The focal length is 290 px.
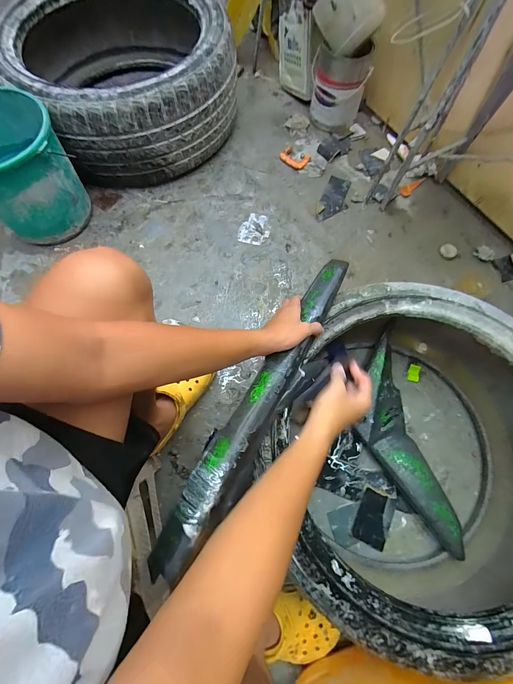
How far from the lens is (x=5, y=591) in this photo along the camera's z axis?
17.7 cm

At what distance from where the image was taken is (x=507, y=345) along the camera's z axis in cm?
52.7

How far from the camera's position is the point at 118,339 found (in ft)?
0.943

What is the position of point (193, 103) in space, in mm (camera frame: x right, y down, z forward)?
(-168, -636, 776)

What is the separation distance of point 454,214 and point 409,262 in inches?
9.59

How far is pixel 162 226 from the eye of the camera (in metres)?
0.875

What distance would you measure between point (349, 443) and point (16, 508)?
0.623 meters

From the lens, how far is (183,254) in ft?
2.790

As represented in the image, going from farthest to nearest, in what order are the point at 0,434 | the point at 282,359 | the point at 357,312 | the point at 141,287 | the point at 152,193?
the point at 152,193
the point at 357,312
the point at 282,359
the point at 141,287
the point at 0,434

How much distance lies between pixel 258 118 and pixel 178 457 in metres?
1.149

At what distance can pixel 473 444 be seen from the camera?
2.202 feet

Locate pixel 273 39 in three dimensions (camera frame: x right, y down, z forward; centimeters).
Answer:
(6.8, -123.5, 119.1)

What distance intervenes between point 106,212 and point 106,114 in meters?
0.256

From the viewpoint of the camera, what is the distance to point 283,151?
959mm

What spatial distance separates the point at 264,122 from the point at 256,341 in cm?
101.0

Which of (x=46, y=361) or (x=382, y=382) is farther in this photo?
(x=382, y=382)

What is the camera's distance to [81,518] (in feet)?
0.801

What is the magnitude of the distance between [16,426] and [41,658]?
0.534 feet

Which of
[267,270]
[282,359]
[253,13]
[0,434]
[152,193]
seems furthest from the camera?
[253,13]

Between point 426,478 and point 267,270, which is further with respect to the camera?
point 267,270

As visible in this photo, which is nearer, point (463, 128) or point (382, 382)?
point (382, 382)

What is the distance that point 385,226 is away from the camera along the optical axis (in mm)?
880

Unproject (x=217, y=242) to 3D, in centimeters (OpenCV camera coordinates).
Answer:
(-11.4, -29.1, 85.5)
